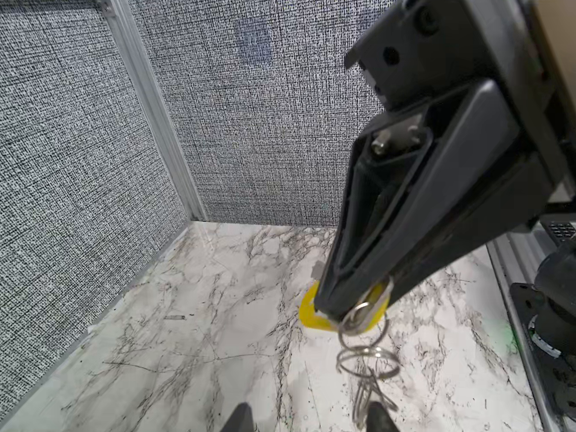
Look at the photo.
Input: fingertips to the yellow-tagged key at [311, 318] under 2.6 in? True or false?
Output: true
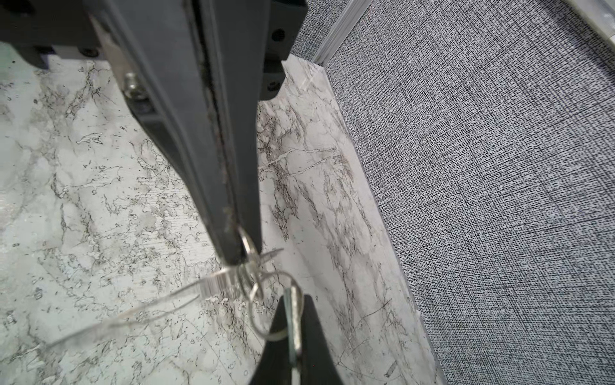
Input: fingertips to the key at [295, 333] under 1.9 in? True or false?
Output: true
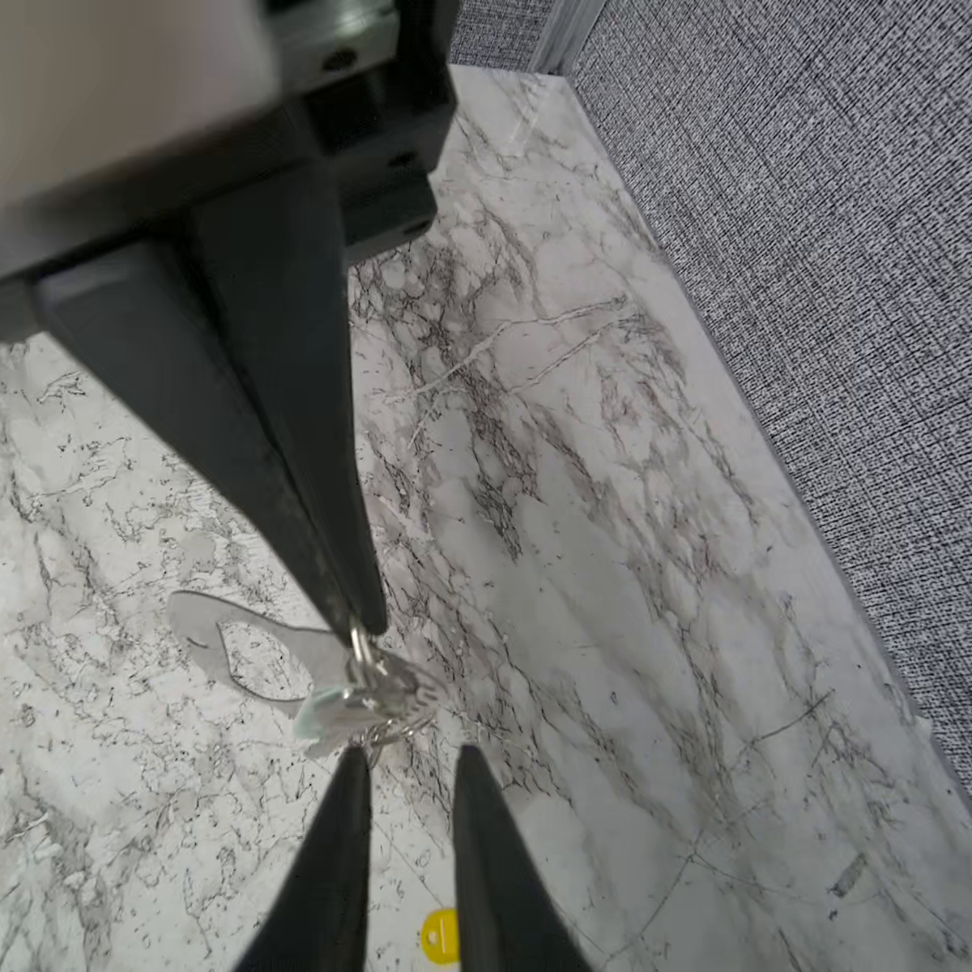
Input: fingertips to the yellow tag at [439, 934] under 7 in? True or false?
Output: false
